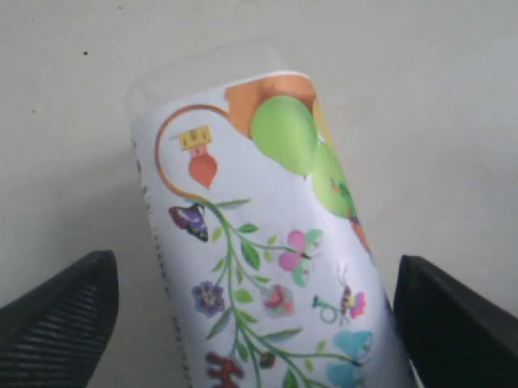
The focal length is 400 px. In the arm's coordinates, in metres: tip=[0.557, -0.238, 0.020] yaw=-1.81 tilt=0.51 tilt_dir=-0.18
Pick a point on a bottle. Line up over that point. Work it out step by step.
Bottle: at (279, 305)
Where the gripper would land: (263, 282)
Offset right in the picture ≈ 0.004 m
Offset up in the picture ≈ -0.002 m
Picture right, in the arm's axes = (cos(yaw), sin(yaw)) = (cos(-1.81), sin(-1.81)) = (-0.237, -0.972)
Picture up, in the arm's axes = (-sin(yaw), cos(yaw)) = (0.972, -0.237)
Move = offset right × picture right + offset up × picture up = 0.004 × (-0.237, -0.972) + (-0.002) × (0.972, -0.237) = (-0.003, -0.003) m
Target = tip + move = (0.557, -0.238) + (-0.003, -0.003) = (0.554, -0.241) m
Distance to move = √((-0.003)² + (-0.003)²) = 0.004 m
Lined up before the move (within 0.02 m)? 0.004 < 0.02, so yes
